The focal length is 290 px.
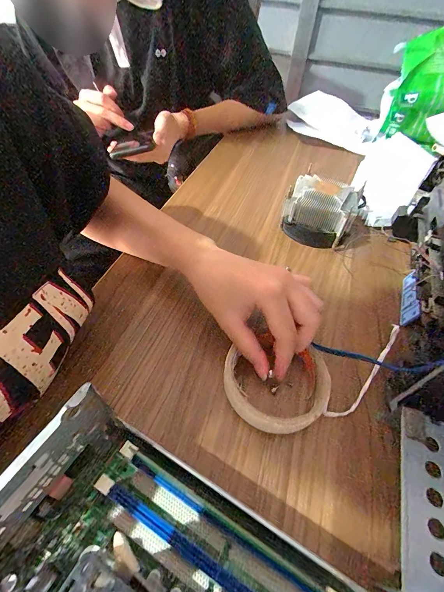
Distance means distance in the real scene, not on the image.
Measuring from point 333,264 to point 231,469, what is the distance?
0.267 m

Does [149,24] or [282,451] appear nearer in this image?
[282,451]

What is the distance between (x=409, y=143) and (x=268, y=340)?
0.525 metres

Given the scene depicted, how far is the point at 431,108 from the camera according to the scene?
469 millimetres

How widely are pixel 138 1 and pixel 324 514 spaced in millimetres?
744

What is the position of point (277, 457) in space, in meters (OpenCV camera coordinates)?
(0.042, 0.123, 0.218)

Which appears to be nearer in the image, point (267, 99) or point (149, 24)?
point (149, 24)

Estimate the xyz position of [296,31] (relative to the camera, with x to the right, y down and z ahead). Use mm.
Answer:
(277, -976, 1061)

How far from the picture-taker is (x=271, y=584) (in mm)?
168

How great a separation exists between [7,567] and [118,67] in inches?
28.79

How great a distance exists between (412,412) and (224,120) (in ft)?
2.244

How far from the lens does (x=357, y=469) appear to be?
0.707 feet

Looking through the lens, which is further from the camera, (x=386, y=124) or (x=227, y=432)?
(x=386, y=124)

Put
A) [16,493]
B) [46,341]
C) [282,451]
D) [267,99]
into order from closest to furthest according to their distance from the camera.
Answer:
[16,493] < [46,341] < [282,451] < [267,99]

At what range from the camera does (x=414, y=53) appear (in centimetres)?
42.7

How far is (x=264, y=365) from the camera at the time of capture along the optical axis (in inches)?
9.48

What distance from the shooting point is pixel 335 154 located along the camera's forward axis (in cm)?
58.1

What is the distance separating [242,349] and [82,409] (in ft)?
0.421

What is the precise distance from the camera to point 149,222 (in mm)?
296

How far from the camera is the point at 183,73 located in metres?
0.563

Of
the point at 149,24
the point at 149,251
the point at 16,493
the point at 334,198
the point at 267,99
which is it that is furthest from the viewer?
the point at 267,99

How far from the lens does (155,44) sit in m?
0.530

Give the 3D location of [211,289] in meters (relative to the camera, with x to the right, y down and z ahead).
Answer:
(-0.009, -0.006, 0.250)
